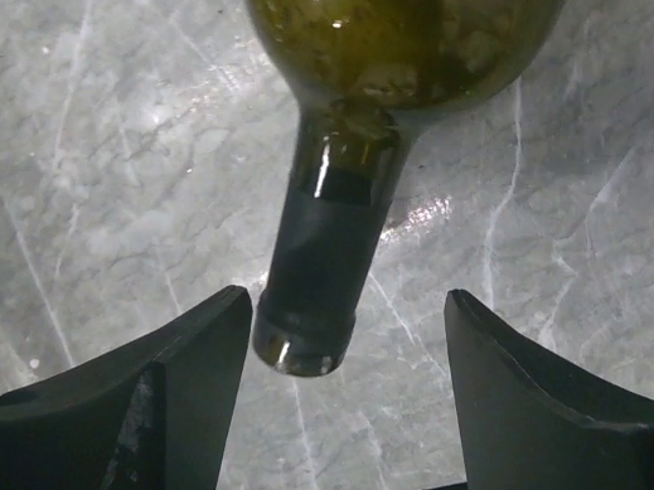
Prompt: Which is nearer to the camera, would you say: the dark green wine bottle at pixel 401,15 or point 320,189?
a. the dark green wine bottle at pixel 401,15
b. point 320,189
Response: a.

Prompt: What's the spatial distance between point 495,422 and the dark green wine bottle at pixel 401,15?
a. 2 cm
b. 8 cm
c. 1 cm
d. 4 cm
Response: b.

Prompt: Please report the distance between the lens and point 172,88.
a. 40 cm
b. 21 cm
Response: b.

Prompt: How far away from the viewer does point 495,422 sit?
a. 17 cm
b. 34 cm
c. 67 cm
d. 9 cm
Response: d.

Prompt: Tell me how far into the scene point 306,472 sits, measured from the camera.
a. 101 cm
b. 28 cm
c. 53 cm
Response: b.

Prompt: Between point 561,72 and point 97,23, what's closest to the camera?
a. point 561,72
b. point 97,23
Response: a.

